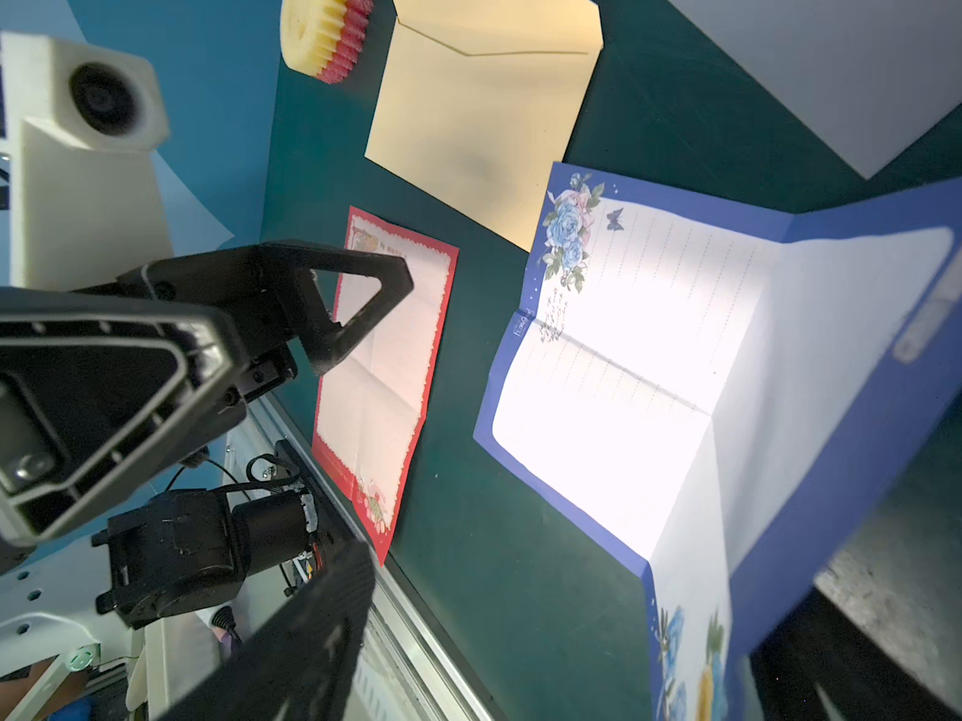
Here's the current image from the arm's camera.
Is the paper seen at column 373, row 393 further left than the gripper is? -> Yes.
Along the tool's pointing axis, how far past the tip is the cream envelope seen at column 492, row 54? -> 25.1 centimeters along the approach axis.
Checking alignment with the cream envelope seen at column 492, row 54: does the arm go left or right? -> My answer: left.
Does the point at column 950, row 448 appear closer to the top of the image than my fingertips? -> Yes.
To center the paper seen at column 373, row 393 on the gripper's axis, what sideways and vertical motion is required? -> Go 14.6 centimeters left and 11.6 centimeters down.
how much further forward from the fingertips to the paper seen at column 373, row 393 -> 23.5 centimeters more.
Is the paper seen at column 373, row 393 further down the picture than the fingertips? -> No.
